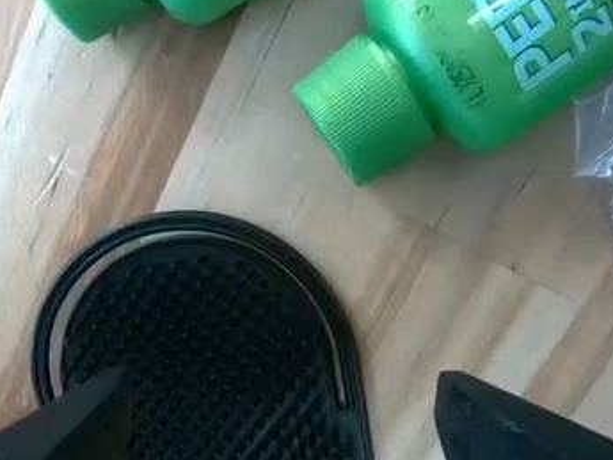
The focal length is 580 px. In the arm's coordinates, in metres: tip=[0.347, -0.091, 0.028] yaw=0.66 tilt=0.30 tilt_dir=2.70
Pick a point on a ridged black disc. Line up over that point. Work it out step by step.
Ridged black disc: pixel (187, 301)
Going straight down, the gripper lands at: (288, 378)
Error right in the image ~ -0.023 m
Error up in the image ~ 0.018 m
Image right, in the arm's axes = (cos(yaw), sin(yaw)) = (cos(0.66), sin(0.66)) = (0.790, 0.613)
Image up, in the arm's axes = (-sin(yaw), cos(yaw)) = (-0.613, 0.790)
Move = error right * image right + error up * image up = -0.023 * (0.790, 0.613) + 0.018 * (-0.613, 0.790) = (-0.029, 0.000) m
Goal = tip + move = (0.347, -0.091) + (-0.029, 0.000) = (0.318, -0.091) m
Length of the move = sqrt((-0.029)**2 + 0.000**2) = 0.029 m
Lined up before moving (within 0.02 m)? 0.029 >= 0.02, so no
